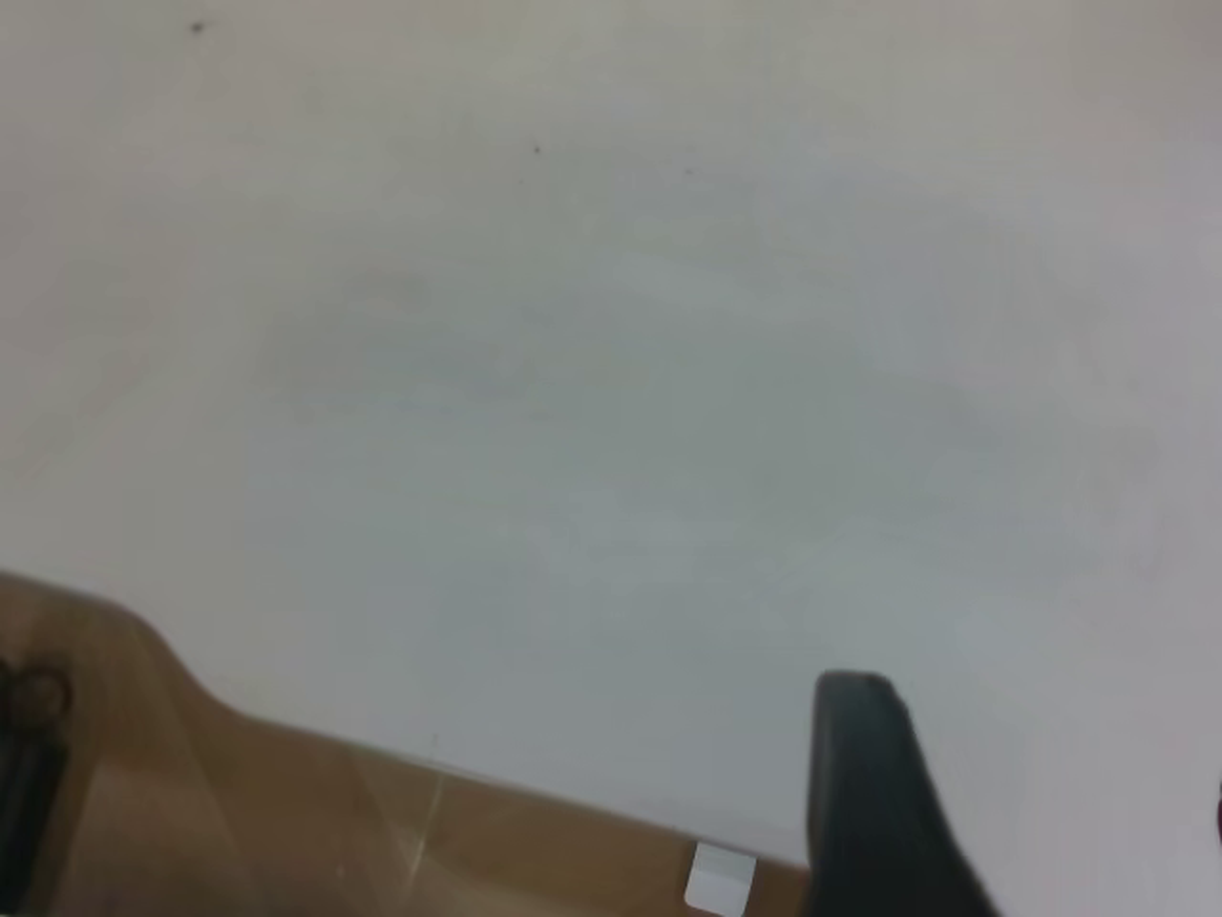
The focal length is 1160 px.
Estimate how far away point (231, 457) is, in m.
0.435
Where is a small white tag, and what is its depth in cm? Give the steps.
Pixel: (724, 879)
Opposite edges: (689, 872), (752, 887)
Size in the image = √((752 - 689)² + (887 - 872)²) = 65 px
Physical size ≈ 2.1 cm
Distance = focal length · physical size / size in the image = 1160 · 2.1 / 65 = 37.5 cm
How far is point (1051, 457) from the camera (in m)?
0.447
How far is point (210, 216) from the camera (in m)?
0.471
